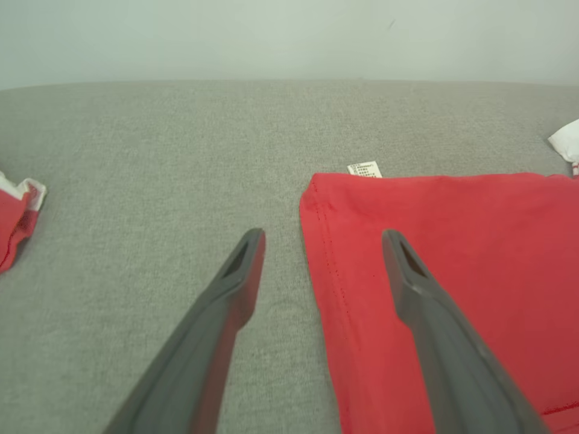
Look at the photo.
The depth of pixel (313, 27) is 17.5 inches.
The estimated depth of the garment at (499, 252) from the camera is 7.7 inches.
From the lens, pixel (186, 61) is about 18.3 inches away.
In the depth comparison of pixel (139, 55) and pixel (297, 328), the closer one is pixel (297, 328).
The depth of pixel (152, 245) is 7.7 inches.
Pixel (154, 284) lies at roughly 7.1 inches from the camera.
